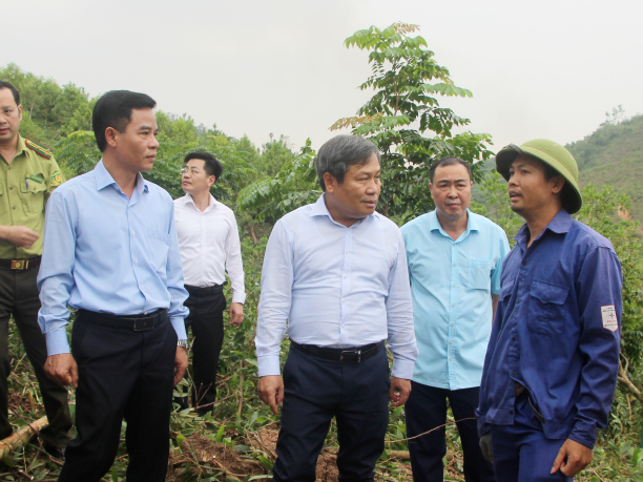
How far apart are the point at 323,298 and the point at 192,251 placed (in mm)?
2624

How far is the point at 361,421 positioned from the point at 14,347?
147 inches

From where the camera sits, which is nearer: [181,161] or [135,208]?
[135,208]

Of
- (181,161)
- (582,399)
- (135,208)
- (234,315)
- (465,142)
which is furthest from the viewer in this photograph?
(181,161)

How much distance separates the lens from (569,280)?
2606mm

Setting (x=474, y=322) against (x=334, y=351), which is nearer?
(x=334, y=351)

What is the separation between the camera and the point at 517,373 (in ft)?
8.68

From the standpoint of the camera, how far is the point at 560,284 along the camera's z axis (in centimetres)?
262

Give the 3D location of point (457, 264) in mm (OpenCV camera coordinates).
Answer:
(756, 131, 3810)

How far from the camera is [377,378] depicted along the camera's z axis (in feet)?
10.0

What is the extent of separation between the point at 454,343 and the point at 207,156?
10.4 ft

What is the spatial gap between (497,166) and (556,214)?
60 cm

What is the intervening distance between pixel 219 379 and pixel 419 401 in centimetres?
244

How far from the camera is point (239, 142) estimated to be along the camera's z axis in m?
33.6

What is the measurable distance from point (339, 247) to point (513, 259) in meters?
0.77

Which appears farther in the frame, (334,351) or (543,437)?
(334,351)

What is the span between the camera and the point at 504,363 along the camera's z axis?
271cm

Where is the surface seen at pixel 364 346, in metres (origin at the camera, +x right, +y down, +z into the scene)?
(0.19, 0.48, 3.04)

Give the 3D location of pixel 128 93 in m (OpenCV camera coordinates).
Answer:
(-0.85, -0.65, 2.96)

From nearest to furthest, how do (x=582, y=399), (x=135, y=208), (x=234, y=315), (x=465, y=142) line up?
(x=582, y=399) < (x=135, y=208) < (x=234, y=315) < (x=465, y=142)

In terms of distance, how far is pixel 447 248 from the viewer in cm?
383

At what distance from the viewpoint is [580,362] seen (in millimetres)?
2579

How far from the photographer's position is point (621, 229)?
8383mm
